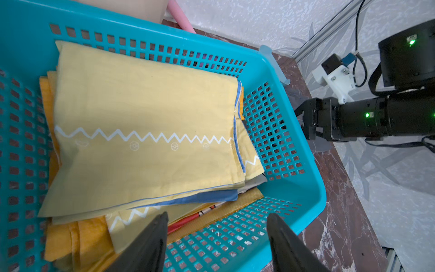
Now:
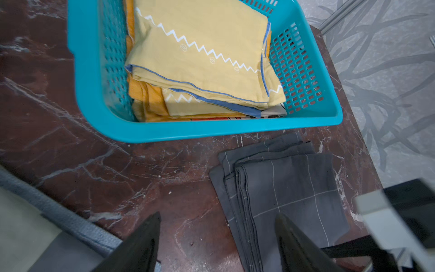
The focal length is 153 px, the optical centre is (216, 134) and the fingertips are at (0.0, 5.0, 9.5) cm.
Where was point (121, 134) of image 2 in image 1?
out of view
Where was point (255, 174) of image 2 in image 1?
out of view
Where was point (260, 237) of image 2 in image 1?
out of view
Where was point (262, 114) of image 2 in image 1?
[239, 191]
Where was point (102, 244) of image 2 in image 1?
out of view
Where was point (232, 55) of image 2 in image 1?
[199, 131]
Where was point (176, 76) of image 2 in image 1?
[123, 196]
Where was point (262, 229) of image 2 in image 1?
out of view
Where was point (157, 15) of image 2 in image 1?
[92, 121]
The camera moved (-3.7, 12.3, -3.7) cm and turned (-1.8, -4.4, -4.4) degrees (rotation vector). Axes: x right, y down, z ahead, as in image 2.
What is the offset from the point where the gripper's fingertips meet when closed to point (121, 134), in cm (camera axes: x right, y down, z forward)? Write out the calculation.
In image 1: out of view, so can't triangulate
Depth by eye ~ 10.1 cm
Right of the camera = (x - centre x) * depth / focal length = (121 - 216) * 10.1 / 153 = -6.3 cm
Down from the camera = (y - centre y) * depth / focal length = (134 - 134) * 10.1 / 153 = 0.0 cm
From the fingertips = (right, down, depth) - fingertips = (-6.3, 0.0, 10.1) - (0.0, 5.0, 9.5) = (-6.3, -5.0, 0.6) cm
If I closed now, would that point be between the fingertips? no
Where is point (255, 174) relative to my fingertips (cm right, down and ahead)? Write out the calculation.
In image 1: out of view, so can't triangulate
Depth by eye ~ 24.9 cm
Right of the camera ~ 6.4 cm
Down from the camera ~ 6.1 cm
From the fingertips = (right, down, depth) - fingertips = (6.4, 6.1, 24.9) - (0.0, 5.0, 9.5) = (6.4, 1.1, 15.4) cm
If I closed now, would that point be between the fingertips? no
